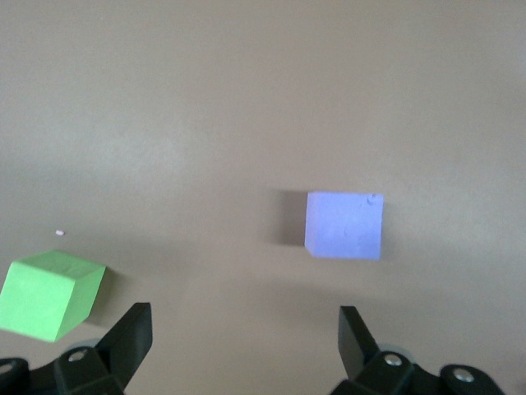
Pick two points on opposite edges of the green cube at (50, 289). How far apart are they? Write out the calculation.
True size ≈ 8.5 cm
Opposite edges: (35, 338), (62, 252)
Size in pixels = √((62 - 35)² + (338 - 252)²) = 90 px
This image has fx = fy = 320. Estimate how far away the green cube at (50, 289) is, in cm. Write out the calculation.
Depth = focal length · true size / size in pixels = 320 · 8.5 / 90 = 30.2 cm
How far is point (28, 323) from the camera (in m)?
0.284
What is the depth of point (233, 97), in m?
0.344
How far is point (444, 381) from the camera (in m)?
0.095
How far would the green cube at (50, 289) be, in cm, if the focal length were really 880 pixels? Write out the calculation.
Depth = focal length · true size / size in pixels = 880 · 8.5 / 90 = 83.1 cm
